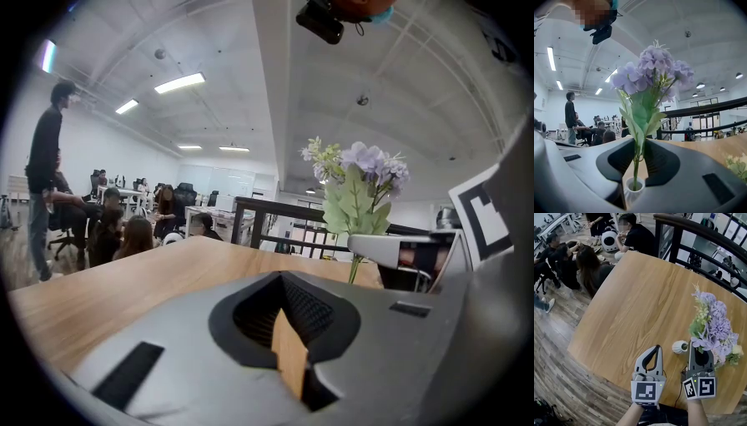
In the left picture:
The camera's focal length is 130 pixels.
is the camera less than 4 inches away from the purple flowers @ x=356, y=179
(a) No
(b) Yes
a
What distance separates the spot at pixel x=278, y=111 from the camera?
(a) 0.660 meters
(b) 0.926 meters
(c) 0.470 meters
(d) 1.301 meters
d
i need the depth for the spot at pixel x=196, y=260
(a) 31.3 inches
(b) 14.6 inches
b
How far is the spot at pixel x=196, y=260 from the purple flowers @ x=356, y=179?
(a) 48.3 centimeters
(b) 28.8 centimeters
a
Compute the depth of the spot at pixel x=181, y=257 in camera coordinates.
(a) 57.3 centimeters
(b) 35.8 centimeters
b
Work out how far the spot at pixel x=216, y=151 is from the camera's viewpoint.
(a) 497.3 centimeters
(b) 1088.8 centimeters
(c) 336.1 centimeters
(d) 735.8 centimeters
a
